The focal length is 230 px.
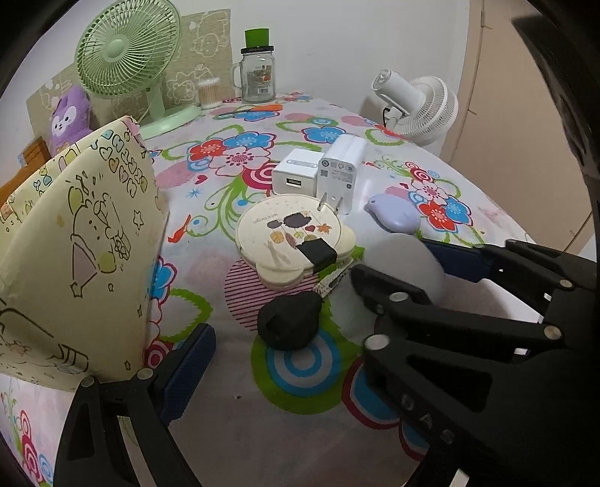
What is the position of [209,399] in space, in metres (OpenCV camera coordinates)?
(-0.045, 0.075, 0.088)

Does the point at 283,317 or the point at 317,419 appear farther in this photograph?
the point at 283,317

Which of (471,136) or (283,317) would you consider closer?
(283,317)

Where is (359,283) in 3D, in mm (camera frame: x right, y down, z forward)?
(32, 21, 120)

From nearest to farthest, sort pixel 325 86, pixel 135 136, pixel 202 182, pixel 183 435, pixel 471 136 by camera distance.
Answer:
1. pixel 183 435
2. pixel 135 136
3. pixel 202 182
4. pixel 325 86
5. pixel 471 136

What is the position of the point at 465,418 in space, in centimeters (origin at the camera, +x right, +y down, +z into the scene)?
(3.7, 3.8, 3.0)

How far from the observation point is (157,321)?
0.379ft

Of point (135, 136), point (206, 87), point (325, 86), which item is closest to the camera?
point (135, 136)

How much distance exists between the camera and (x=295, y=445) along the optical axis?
7.4cm

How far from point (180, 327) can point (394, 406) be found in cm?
11.6

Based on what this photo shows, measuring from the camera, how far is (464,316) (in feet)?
0.193

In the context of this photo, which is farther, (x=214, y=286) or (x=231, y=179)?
(x=231, y=179)

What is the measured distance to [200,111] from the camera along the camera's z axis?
17.13 inches

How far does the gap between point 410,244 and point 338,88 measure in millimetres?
737

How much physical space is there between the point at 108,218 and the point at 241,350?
3.85 inches

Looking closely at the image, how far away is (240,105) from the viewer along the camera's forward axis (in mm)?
451

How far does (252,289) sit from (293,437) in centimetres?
8.6

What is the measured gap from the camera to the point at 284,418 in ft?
0.275

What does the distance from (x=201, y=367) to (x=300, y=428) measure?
53 mm

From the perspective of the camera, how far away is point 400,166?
0.240 metres

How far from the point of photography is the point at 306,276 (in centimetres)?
13.8

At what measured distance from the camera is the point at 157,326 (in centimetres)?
11.3

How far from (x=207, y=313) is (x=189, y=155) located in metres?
0.235
